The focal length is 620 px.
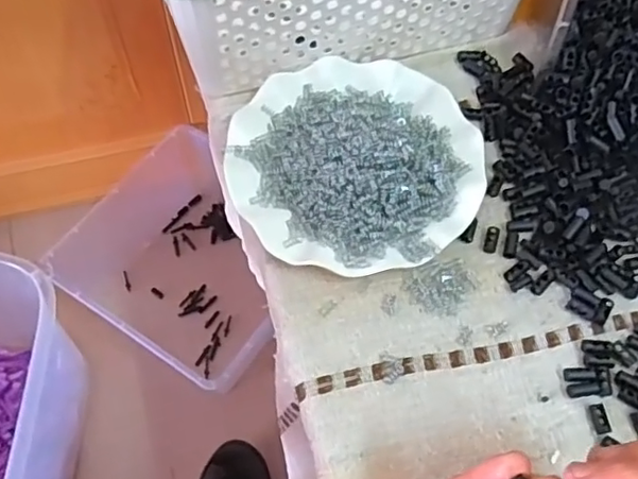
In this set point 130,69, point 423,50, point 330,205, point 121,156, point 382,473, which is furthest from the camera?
point 121,156

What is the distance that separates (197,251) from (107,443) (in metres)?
0.308

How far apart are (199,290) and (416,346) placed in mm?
601

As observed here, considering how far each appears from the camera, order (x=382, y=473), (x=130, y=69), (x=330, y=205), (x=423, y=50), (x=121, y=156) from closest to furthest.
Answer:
(x=382, y=473)
(x=330, y=205)
(x=423, y=50)
(x=130, y=69)
(x=121, y=156)

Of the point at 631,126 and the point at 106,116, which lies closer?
the point at 631,126

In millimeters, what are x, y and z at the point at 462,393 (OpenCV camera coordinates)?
(92, 99, 390)

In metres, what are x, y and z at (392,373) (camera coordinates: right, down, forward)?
(0.047, 0.087, 0.395)

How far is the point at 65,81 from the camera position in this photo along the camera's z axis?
803mm

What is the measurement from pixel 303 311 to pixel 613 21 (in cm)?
32.1

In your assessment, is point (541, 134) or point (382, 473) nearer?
point (382, 473)

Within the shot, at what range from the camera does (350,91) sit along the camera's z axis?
0.491 meters

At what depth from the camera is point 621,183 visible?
45.4 cm

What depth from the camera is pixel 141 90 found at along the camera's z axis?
0.859 metres

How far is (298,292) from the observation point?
423mm

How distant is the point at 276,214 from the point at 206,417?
0.522 metres

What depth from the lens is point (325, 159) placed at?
429 millimetres

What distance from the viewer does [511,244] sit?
439mm

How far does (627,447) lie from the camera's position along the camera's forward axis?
250 mm

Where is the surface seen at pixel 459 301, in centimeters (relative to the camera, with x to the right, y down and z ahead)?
(9.6, 4.3, 41.9)

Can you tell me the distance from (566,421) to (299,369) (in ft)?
0.561

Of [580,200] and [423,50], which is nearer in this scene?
[580,200]

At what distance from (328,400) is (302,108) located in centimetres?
22.1

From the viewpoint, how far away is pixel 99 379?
2.841ft
